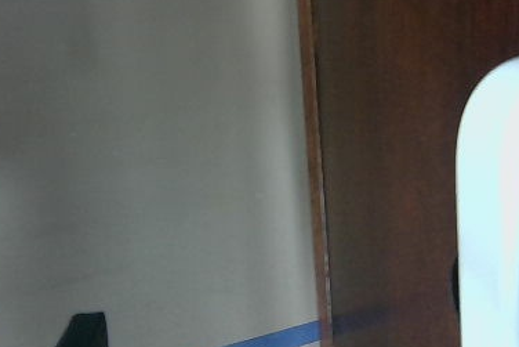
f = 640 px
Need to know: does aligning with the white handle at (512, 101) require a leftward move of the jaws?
no

